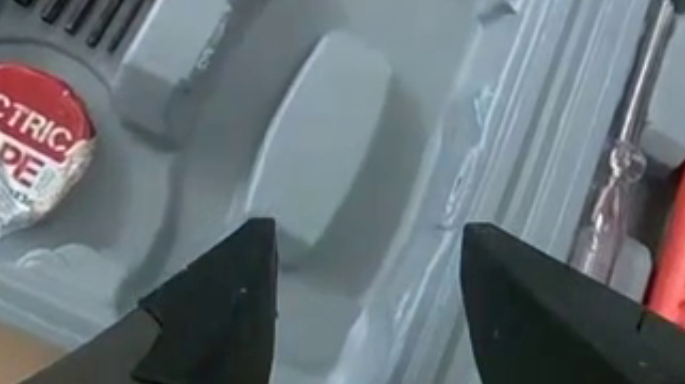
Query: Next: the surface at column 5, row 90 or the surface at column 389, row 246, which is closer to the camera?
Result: the surface at column 5, row 90
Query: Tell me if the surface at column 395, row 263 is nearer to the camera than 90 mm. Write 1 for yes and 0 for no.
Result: 0
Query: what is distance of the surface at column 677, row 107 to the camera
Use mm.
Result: approx. 160 mm
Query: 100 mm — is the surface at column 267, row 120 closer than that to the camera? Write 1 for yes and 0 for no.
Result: 0
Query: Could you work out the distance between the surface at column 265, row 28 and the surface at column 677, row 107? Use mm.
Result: approx. 96 mm
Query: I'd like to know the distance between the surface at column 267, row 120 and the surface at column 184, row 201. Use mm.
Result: approx. 26 mm
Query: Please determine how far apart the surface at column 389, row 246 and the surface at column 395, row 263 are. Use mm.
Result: approx. 4 mm
